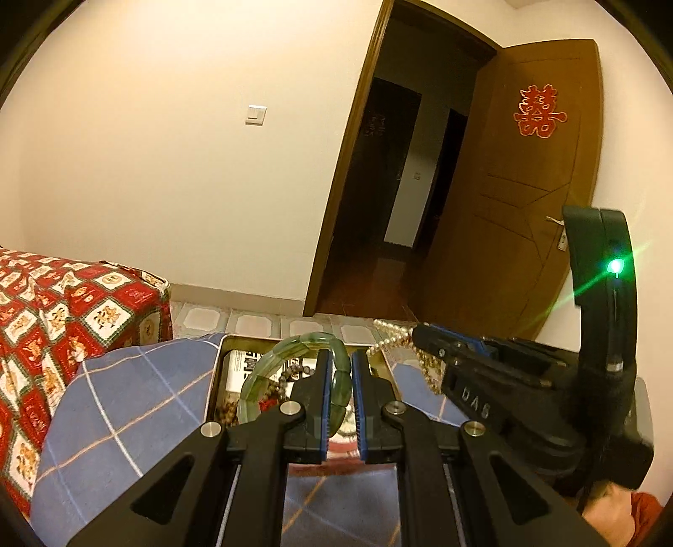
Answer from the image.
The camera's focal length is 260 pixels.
What's the z-distance of pixel [407, 107] from the camera in inches? Answer: 93.2
For this image, determine the depth of pixel [194, 167]. Measure in inches. Answer: 39.5
If I'm looking through this camera, how far away is pixel [508, 285] in inches? Answer: 39.8
Give the depth of pixel [450, 198] relative to the camera. Measure in inches. Answer: 59.3
Checking: how far is pixel [292, 131] from pixel [407, 107] in inches? Answer: 85.0
Which is farther out, pixel [458, 343] or pixel [292, 131]? Answer: pixel [292, 131]
